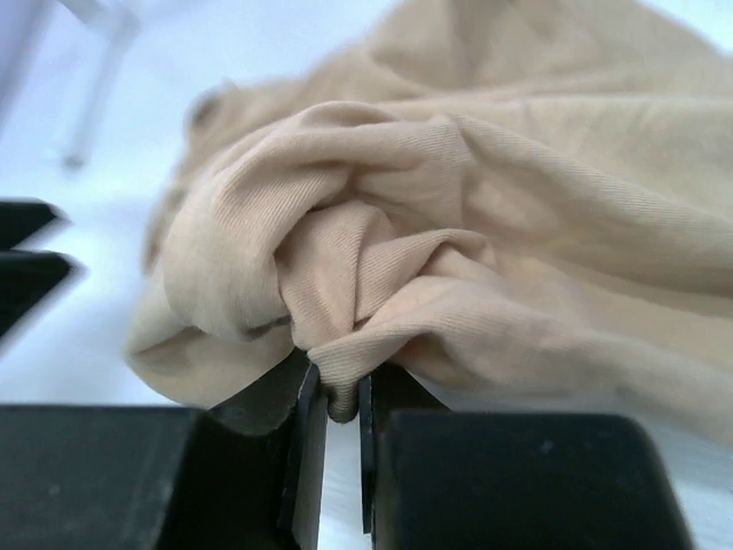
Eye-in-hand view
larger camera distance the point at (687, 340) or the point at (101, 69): The point at (101, 69).
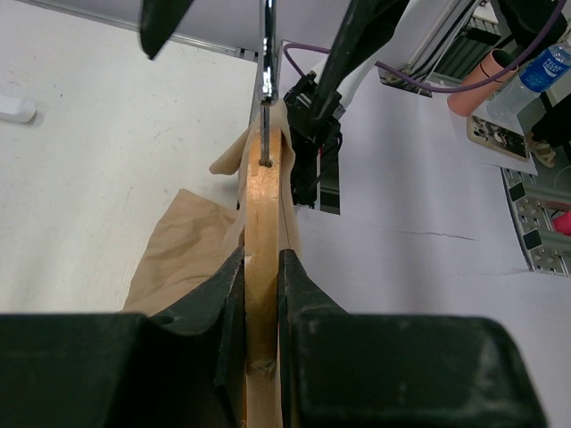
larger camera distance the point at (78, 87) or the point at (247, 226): The point at (78, 87).
